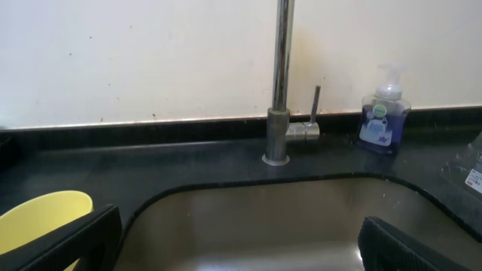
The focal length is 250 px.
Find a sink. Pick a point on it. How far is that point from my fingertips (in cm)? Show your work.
Where the fingertips would meet: pixel (240, 225), depth ≈ 9.7 cm
Sink: pixel (263, 219), depth ≈ 39.2 cm
Ahead = object depth − fingertip depth = 39.2 − 9.7 = 29.5 cm
Right of the fingertips ≈ 3.8 cm
Down from the fingertips ≈ 9.5 cm
Straight-line distance = √(ahead² + right² + down²) = √(29.5² + 3.8² + 9.5²) = 31.2 cm
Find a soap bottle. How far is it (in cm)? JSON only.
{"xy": [384, 113], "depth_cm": 41.4}
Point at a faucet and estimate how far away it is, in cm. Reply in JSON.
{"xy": [282, 75], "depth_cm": 35.6}
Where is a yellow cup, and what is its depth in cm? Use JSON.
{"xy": [41, 219], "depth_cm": 23.4}
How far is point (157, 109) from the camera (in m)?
0.451
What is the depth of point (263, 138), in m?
0.480
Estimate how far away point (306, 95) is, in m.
0.471
